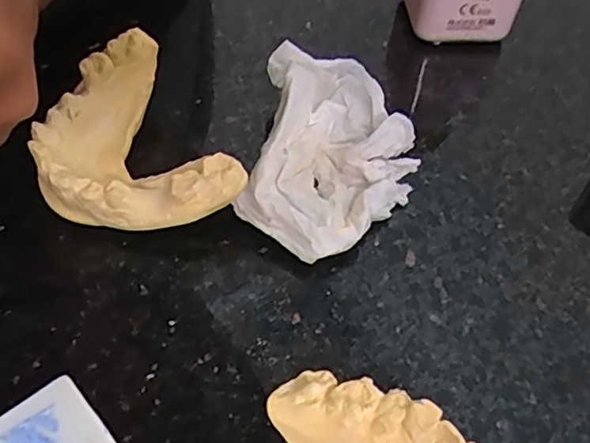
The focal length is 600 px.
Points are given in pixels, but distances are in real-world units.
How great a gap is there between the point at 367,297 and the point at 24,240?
0.340 feet

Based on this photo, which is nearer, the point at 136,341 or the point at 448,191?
the point at 136,341

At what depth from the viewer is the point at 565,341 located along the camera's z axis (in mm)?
170

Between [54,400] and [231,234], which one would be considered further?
[231,234]

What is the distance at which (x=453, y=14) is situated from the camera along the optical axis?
239 millimetres

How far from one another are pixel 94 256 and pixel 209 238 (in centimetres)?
3.4

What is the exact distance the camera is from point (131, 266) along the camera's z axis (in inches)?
6.95

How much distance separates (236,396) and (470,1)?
175mm

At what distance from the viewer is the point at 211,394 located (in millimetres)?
155

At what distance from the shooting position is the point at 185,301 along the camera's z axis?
0.170 metres

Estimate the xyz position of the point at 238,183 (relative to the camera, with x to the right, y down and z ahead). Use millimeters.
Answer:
(-16, -11, 173)

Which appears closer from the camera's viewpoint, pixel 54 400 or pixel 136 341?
pixel 54 400

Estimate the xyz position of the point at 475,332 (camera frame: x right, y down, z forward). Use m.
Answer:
(0.051, 0.031, 0.169)

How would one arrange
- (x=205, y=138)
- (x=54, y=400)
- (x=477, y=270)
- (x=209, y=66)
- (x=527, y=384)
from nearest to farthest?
(x=54, y=400), (x=527, y=384), (x=477, y=270), (x=205, y=138), (x=209, y=66)

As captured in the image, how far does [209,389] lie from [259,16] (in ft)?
0.535

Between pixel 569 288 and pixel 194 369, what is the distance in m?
0.113

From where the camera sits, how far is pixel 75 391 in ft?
0.464

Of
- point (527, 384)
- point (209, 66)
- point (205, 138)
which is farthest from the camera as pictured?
point (209, 66)

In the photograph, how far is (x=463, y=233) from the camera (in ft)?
0.627

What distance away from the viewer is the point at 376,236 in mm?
187

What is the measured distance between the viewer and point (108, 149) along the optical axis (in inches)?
7.54

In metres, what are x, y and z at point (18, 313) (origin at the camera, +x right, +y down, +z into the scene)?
(-0.076, 0.025, 0.165)

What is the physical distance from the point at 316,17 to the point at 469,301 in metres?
0.145
